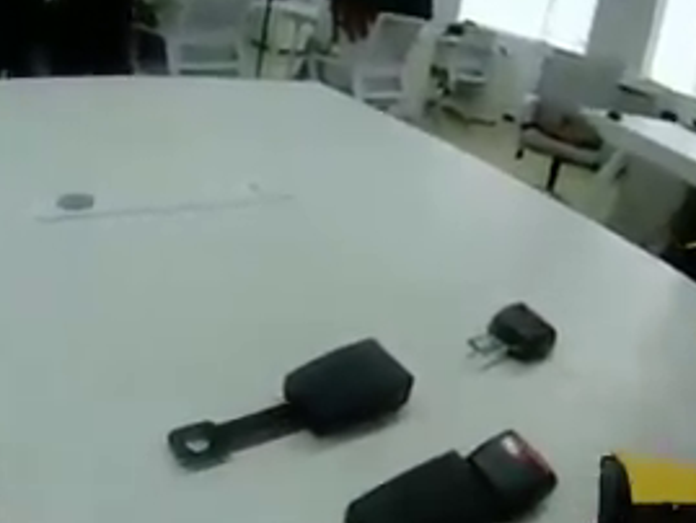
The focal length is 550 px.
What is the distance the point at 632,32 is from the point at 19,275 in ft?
17.48

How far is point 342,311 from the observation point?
46.5 centimetres

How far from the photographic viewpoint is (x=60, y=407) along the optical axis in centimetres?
29.4

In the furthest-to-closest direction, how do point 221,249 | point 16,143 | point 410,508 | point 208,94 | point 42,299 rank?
1. point 208,94
2. point 16,143
3. point 221,249
4. point 42,299
5. point 410,508

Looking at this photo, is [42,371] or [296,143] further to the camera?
[296,143]

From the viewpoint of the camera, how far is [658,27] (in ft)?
13.56

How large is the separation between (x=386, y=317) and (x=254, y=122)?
57.1 centimetres

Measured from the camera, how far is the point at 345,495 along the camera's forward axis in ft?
0.97

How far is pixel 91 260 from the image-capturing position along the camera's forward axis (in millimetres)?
441

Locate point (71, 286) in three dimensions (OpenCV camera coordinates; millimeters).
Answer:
(-220, 24, 401)

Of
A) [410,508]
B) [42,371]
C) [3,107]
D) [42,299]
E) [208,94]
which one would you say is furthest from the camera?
[208,94]

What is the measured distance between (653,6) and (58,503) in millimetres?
5442

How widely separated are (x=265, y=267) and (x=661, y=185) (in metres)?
2.21

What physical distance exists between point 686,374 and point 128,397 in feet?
1.67

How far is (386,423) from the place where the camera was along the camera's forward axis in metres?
0.35

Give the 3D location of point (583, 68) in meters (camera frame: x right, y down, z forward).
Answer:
(1.813, -1.388, 3.705)

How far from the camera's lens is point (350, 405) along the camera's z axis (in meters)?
0.33

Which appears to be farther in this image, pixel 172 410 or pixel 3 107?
pixel 3 107

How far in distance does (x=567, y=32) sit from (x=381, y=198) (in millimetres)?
5060

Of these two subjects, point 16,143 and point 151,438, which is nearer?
point 151,438

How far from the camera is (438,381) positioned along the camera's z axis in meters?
0.41

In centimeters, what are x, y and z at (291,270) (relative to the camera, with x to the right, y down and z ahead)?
(-5.2, 0.9, 50.5)

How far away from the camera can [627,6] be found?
4.29 m
